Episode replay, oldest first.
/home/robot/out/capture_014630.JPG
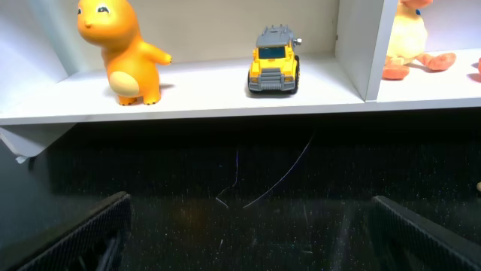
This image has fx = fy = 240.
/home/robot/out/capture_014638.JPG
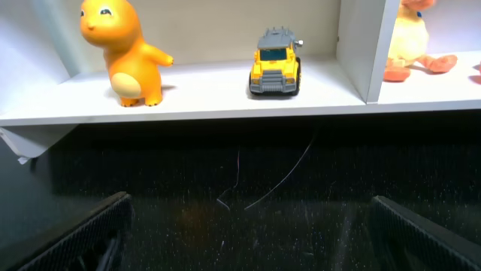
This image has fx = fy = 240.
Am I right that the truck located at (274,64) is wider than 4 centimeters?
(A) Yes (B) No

A

